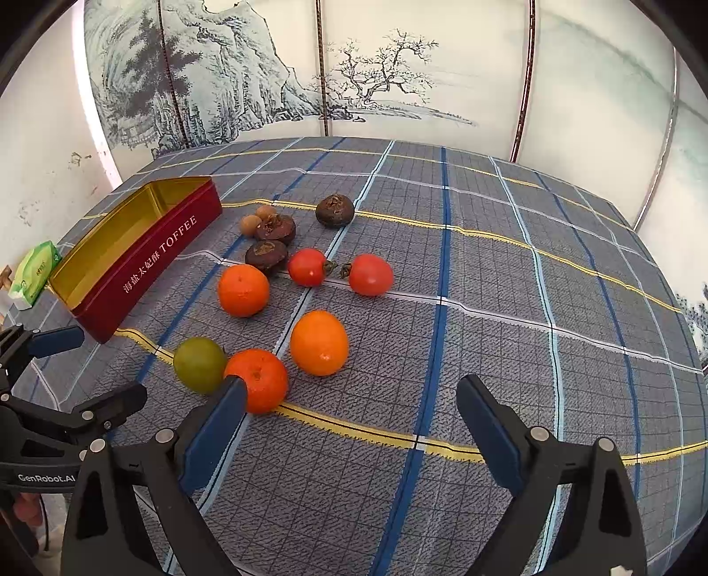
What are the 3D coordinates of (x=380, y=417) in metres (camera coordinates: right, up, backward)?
(0.017, -0.070, -0.153)

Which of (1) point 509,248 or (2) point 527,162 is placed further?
(2) point 527,162

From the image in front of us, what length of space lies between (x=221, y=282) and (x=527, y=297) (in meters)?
0.258

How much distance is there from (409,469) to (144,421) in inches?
7.31

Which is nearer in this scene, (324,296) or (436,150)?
(324,296)

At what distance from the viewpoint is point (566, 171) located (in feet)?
1.549

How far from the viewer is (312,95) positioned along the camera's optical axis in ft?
1.830

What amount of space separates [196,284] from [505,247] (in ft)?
1.038

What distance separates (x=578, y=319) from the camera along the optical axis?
0.625ft

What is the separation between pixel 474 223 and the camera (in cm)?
28.3

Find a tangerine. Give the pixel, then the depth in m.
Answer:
(259,380), 0.140 m

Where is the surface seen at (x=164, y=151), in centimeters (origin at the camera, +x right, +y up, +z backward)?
(-67.8, 54.2, -70.0)

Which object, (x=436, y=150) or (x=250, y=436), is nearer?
(x=250, y=436)

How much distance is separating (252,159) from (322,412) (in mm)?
488

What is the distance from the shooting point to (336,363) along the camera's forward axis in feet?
0.515

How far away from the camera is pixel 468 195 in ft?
1.078

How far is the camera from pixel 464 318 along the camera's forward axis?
0.198m

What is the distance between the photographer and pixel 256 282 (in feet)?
0.625
